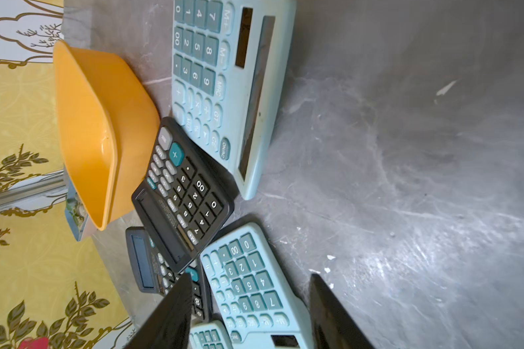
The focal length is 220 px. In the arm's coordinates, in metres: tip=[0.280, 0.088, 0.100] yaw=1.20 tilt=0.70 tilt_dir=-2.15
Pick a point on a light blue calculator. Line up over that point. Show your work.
Light blue calculator: pixel (231, 26)
Going straight down, the gripper lands at: (332, 194)
Gap right in the picture ≈ -0.075 m
Gap up in the picture ≈ 0.109 m
Picture right, in the arm's axes = (cos(yaw), sin(yaw)) = (cos(1.20), sin(1.20)) = (0.362, 0.932)
Picture up, in the arm's axes = (-sin(yaw), cos(yaw)) = (-0.932, 0.362)
Move = gap right × picture right + gap up × picture up = -0.075 × (0.362, 0.932) + 0.109 × (-0.932, 0.362) = (-0.129, -0.030) m
New position = tip + move = (0.280, 0.088) + (-0.129, -0.030) = (0.151, 0.058) m
Length of the move = √((-0.129)² + (-0.030)²) = 0.132 m
Lined up to begin with (within 0.02 m)? 0.132 ≥ 0.02, so no
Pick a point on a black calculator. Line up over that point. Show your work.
Black calculator: pixel (183, 204)
Going straight down, the gripper lands at: (332, 194)
Gap right in the picture ≈ -0.152 m
Gap up in the picture ≈ -0.051 m
Picture right, in the arm's axes = (cos(yaw), sin(yaw)) = (cos(1.20), sin(1.20)) = (0.362, 0.932)
Picture up, in the arm's axes = (-sin(yaw), cos(yaw)) = (-0.932, 0.362)
Move = gap right × picture right + gap up × picture up = -0.152 × (0.362, 0.932) + (-0.051) × (-0.932, 0.362) = (-0.007, -0.160) m
New position = tip + move = (0.280, 0.088) + (-0.007, -0.160) = (0.273, -0.072) m
Length of the move = √((-0.007)² + (-0.160)²) = 0.160 m
Lined up to begin with (within 0.02 m)? 0.160 ≥ 0.02, so no
